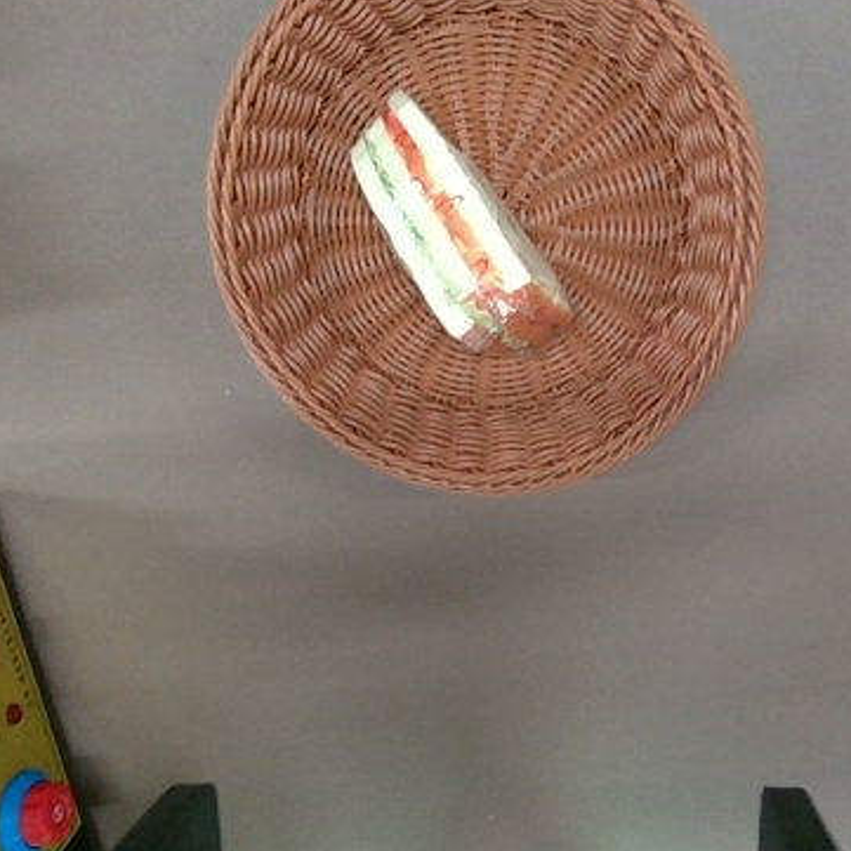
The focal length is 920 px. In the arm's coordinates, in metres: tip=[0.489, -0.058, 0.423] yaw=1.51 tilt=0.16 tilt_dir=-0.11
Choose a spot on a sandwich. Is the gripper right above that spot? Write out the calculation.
Sandwich: at (489, 284)
Spot straight below the gripper: (545, 378)
Error right in the picture ~ -0.023 m
Error up in the picture ~ 0.065 m
Picture right, in the arm's axes = (cos(yaw), sin(yaw)) = (cos(1.51), sin(1.51)) = (0.061, 0.998)
Picture up, in the arm's axes = (-sin(yaw), cos(yaw)) = (-0.998, 0.061)
Move = error right * picture right + error up * picture up = -0.023 * (0.061, 0.998) + 0.065 * (-0.998, 0.061) = (-0.066, -0.019) m
New position = tip + move = (0.489, -0.058) + (-0.066, -0.019) = (0.423, -0.077) m
Length of the move = sqrt((-0.066)**2 + (-0.019)**2) = 0.069 m
Lined up (within 0.02 m)? 0.069 >= 0.02, so no
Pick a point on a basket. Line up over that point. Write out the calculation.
Basket: at (536, 41)
Spot straight below the gripper: (545, 378)
Error right in the picture ~ -0.002 m
Error up in the picture ~ 0.183 m
Picture right, in the arm's axes = (cos(yaw), sin(yaw)) = (cos(1.51), sin(1.51)) = (0.061, 0.998)
Picture up, in the arm's axes = (-sin(yaw), cos(yaw)) = (-0.998, 0.061)
Move = error right * picture right + error up * picture up = -0.002 * (0.061, 0.998) + 0.183 * (-0.998, 0.061) = (-0.183, 0.009) m
New position = tip + move = (0.489, -0.058) + (-0.183, 0.009) = (0.306, -0.049) m
Length of the move = sqrt((-0.183)**2 + 0.009**2) = 0.183 m
Lined up before the move (within 0.02 m)? 0.183 >= 0.02, so no
